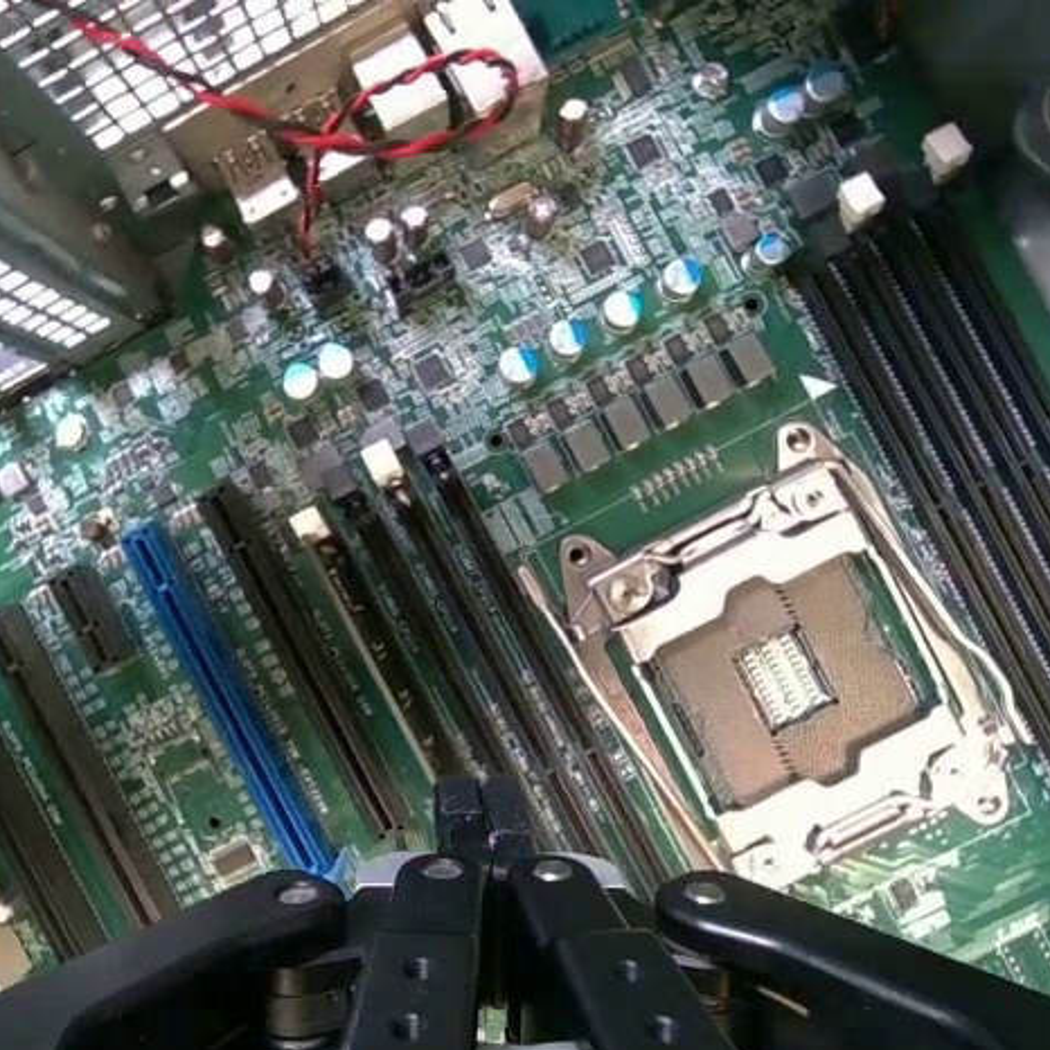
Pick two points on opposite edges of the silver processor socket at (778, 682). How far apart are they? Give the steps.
True size: about 7.1 cm
Endpoints: (668, 756), (927, 584)
Size in the image = sqrt((927 - 668)^2 + (756 - 584)^2) = 311 px
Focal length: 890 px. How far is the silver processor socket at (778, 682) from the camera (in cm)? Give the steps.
Depth = focal length * true size / size in the image = 890 * 7.1 / 311 = 20.3 cm
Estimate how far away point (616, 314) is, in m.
0.196
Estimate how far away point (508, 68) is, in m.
0.171
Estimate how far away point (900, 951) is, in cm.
9.0
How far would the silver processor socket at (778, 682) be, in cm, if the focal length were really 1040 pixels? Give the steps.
Depth = focal length * true size / size in the image = 1040 * 7.1 / 311 = 23.7 cm
